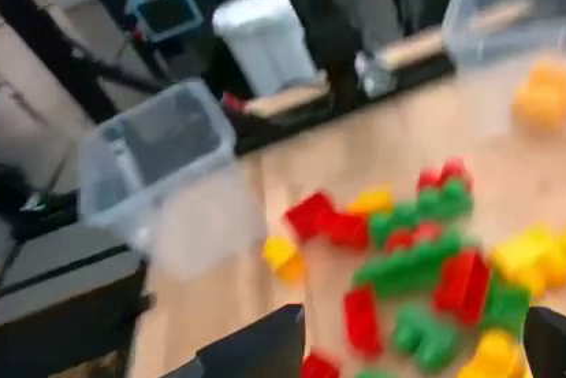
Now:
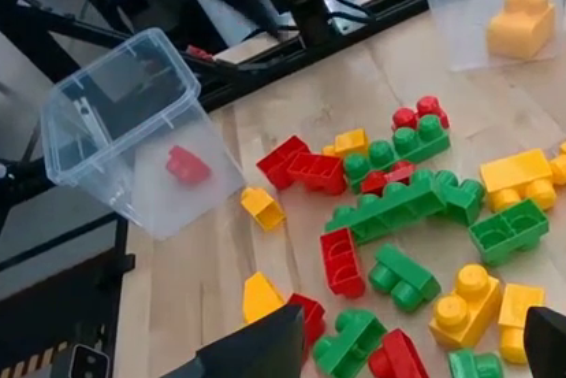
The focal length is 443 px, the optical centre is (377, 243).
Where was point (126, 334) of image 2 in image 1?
[139, 377]
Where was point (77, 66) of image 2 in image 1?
[113, 105]
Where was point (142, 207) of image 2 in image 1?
[167, 249]
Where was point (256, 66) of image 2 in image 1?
[287, 119]
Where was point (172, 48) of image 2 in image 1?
[213, 102]
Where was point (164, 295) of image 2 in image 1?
[181, 338]
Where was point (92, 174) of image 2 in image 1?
[124, 216]
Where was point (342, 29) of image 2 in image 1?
[370, 91]
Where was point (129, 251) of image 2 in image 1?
[146, 292]
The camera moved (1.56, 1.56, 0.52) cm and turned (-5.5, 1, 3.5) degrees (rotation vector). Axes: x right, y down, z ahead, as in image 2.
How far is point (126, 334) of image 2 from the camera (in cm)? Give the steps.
Match in image 1: (139, 377)
Lens distortion: small
Corrected for the turn = (139, 377) rotated by (5.5, -1, -3.5) degrees = (142, 347)
Shift in x = 142 - 126 = 16 px
Pixels from centre = 142 - 377 = -235 px
Depth = (focal length * move right - pixels from centre * move ahead) / shift = (443 * 1.56 - (-235) * 0.52) / 16 = (691.08 - (-122.2)) / 16 = 813.28 / 16 = 50.8 cm
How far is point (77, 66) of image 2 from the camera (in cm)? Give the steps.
Match in image 1: (113, 105)
Lens distortion: small
Corrected for the turn = (113, 105) rotated by (5.5, -1, -3.5) degrees = (83, 73)
Shift in y = 73 - 66 = 7 px, too small to triangulate
Estimated depth ~ 63.3 cm
